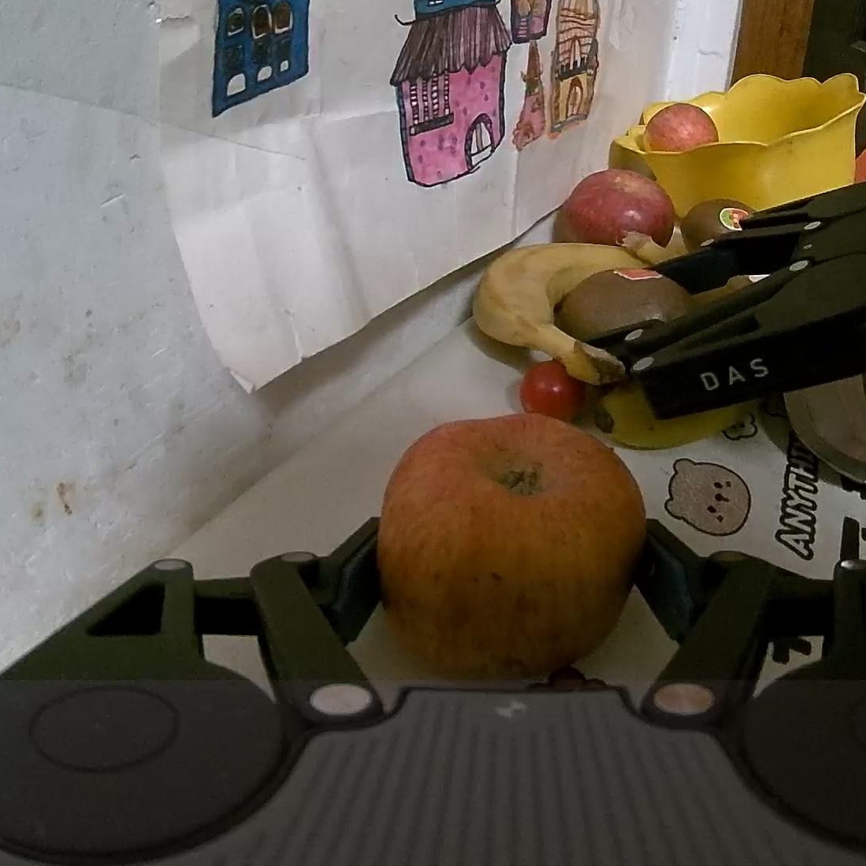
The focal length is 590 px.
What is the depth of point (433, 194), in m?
0.220
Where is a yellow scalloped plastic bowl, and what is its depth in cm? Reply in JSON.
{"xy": [785, 145], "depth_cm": 34.6}
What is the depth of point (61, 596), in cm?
11.7
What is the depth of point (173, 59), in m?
0.106
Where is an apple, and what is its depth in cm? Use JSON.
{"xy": [514, 525], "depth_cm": 11.4}
